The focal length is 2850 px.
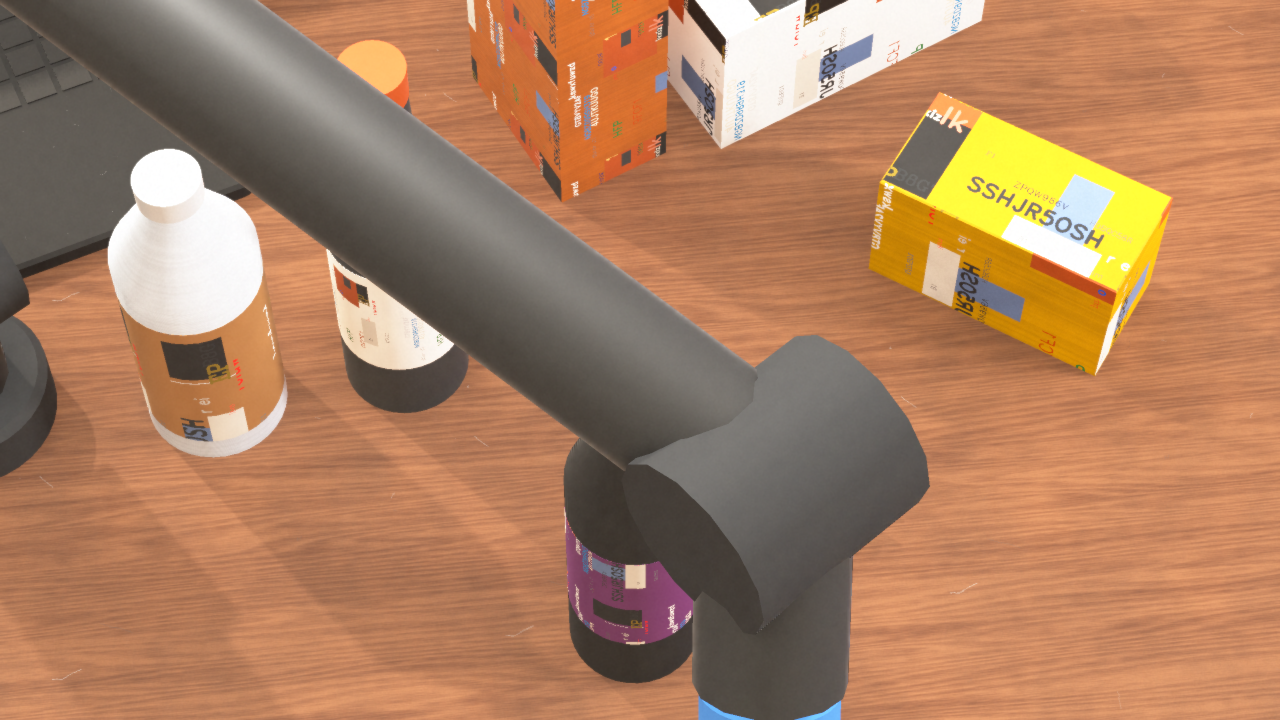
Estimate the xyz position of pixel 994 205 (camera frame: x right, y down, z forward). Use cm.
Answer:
(16.7, -7.3, 134.8)

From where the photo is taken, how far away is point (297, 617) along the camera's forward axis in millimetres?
1316

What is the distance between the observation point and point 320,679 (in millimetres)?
1299

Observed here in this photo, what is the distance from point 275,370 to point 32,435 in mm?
119

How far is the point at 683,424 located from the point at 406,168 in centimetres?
11.6

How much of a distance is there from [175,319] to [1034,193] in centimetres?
40.7

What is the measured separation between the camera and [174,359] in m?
1.287

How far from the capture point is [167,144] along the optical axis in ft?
4.734

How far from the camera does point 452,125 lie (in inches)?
57.66

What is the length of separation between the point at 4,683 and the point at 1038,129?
1.918 feet

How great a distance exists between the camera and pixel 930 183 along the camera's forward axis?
1354 millimetres

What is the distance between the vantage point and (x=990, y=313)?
1391 mm

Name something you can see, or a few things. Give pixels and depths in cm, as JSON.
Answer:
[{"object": "bottle", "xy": [197, 310], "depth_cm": 125.4}]

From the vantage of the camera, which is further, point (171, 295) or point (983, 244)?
point (983, 244)

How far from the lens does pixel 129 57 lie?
2.912ft

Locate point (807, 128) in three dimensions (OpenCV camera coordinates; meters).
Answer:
(0.086, -0.119, 1.464)

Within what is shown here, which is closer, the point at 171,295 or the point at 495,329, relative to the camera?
the point at 495,329

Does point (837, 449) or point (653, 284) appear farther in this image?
point (653, 284)
